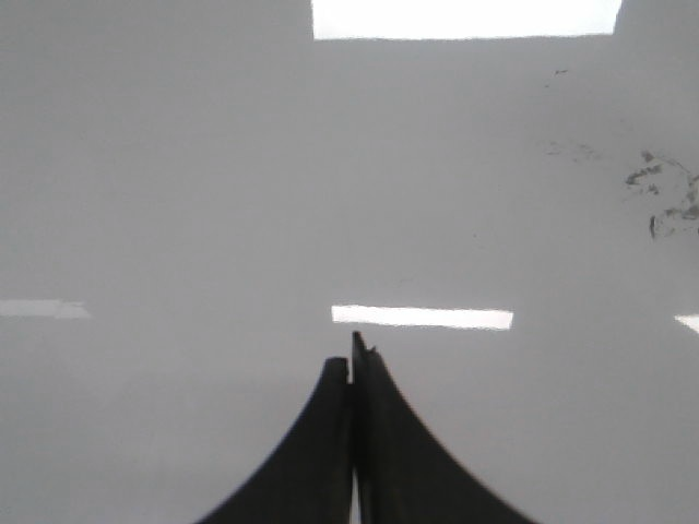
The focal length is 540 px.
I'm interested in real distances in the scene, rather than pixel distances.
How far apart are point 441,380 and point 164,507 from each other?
0.606 ft

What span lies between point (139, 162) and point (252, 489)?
34.0 centimetres

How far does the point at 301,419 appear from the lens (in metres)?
0.085

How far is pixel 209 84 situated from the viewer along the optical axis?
37.8 cm

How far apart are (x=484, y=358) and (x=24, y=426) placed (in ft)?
0.955

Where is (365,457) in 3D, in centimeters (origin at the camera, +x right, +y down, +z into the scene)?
(0.3, 3.1, 8.2)

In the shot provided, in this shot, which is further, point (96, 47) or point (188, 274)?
point (96, 47)

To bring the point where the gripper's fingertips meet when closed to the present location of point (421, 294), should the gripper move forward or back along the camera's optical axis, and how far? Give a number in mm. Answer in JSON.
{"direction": "forward", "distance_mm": 225}

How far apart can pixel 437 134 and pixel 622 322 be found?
165 mm

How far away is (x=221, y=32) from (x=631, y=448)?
379 mm

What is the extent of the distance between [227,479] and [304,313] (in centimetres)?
10.9

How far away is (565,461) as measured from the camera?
0.319 metres

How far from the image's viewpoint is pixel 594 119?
35.8 centimetres

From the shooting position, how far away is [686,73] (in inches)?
14.22

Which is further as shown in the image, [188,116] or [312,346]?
[188,116]

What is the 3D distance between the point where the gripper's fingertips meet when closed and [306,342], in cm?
22.7

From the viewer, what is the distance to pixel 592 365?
0.328 metres

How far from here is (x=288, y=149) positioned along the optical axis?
0.365 meters

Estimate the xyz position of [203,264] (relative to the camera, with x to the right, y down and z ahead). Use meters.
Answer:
(-0.094, 0.010, 0.354)

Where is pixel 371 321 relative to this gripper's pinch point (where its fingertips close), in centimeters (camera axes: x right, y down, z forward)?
(1.3, 1.4, 22.3)

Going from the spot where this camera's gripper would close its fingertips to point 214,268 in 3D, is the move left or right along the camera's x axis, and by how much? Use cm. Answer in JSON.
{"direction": "left", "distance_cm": 8.9}

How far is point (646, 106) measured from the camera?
0.358 metres

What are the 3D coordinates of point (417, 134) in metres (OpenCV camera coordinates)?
(0.048, -0.077, 0.362)

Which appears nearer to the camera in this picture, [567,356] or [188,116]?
[567,356]

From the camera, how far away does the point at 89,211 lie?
14.37 inches
